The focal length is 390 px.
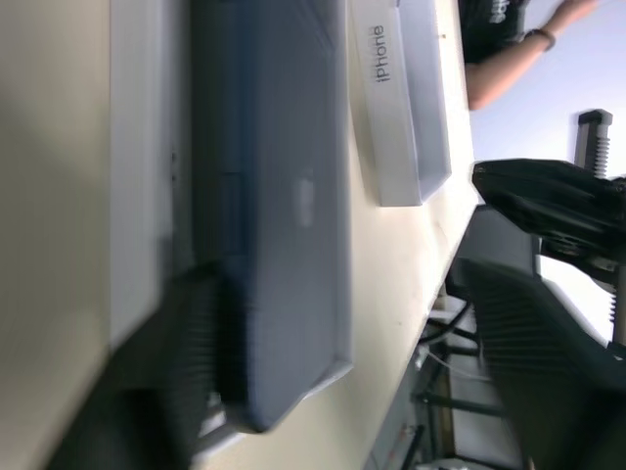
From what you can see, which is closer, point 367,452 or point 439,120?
point 367,452

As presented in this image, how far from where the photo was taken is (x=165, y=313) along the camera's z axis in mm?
69

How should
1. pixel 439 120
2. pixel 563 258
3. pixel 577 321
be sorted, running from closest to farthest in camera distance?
pixel 577 321, pixel 563 258, pixel 439 120

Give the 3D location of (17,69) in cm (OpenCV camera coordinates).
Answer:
(-6.2, -3.5, 7.9)

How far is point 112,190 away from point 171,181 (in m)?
0.02

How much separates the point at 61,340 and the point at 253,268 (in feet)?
0.15

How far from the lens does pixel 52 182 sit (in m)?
0.08

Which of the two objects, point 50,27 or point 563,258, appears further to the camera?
point 563,258

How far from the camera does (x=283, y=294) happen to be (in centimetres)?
10.0

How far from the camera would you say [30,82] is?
0.08 metres

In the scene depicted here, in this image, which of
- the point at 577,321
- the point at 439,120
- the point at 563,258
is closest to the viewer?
the point at 577,321

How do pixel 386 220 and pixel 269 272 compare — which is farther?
pixel 386 220

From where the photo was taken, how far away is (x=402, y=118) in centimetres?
23.7

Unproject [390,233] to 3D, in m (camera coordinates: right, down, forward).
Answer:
(0.054, -0.002, 0.271)

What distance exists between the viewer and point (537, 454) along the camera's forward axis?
0.232ft

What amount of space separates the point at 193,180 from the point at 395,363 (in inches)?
8.36

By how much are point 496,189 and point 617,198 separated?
0.06m

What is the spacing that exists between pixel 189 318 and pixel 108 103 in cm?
6.2

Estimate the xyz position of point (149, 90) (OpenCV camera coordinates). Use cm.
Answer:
(-3.9, -3.5, 9.1)

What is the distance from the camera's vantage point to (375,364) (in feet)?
0.75

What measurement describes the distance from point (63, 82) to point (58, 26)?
0.01 m

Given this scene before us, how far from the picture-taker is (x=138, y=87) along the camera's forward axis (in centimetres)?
9.2

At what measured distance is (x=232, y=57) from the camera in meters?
0.09
